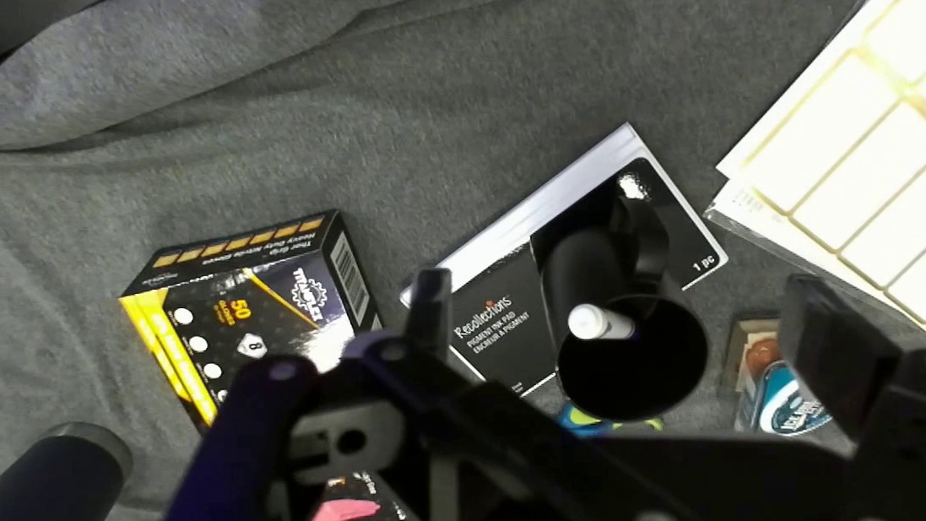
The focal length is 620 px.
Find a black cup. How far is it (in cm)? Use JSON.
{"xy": [632, 376], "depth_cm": 37.3}
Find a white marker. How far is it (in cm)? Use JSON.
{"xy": [595, 323], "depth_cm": 29.0}
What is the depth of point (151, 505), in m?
0.548
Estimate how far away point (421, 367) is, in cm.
11.0
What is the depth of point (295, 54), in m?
0.387
